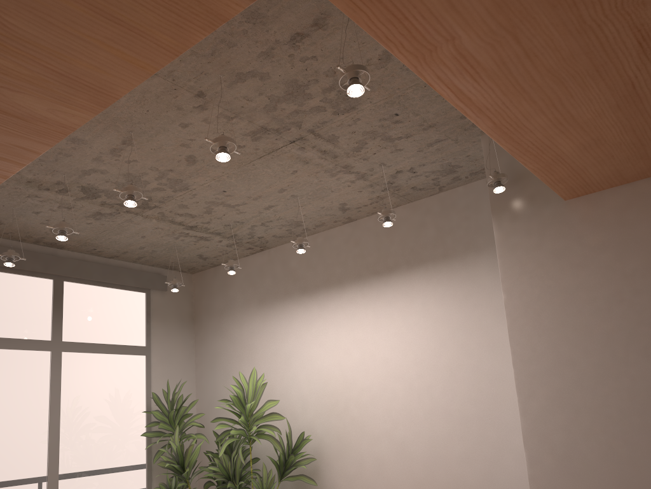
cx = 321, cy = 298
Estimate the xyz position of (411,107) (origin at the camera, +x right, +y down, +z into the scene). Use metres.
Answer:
(0.54, -1.15, 3.36)

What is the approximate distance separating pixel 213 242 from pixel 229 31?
3.14 m

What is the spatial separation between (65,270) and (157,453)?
78.9 inches

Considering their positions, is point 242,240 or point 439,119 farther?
point 242,240

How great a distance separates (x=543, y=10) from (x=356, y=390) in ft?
12.3

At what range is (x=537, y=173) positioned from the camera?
295 cm

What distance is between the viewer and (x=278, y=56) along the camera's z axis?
281 cm

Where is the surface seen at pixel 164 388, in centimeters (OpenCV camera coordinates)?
(-171, 98, 613)

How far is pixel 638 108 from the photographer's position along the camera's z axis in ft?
7.71

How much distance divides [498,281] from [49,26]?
11.8 feet

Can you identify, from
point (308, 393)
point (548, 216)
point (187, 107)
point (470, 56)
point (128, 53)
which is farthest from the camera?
point (308, 393)

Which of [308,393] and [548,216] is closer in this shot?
[548,216]

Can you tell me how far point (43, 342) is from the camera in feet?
17.0

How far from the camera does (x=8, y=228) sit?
485 cm

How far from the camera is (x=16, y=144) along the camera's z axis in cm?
195

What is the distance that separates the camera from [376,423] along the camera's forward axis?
4.87 m

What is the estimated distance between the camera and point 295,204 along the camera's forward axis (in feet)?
15.6

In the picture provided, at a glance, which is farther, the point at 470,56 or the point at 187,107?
the point at 187,107

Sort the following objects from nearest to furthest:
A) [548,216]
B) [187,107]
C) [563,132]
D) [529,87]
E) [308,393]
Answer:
[529,87] → [563,132] → [187,107] → [548,216] → [308,393]

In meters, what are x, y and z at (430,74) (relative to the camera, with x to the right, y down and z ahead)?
(0.39, -0.80, 2.01)

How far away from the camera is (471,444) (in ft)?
14.1

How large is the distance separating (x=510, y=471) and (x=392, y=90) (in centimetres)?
278

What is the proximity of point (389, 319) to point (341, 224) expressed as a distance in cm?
107
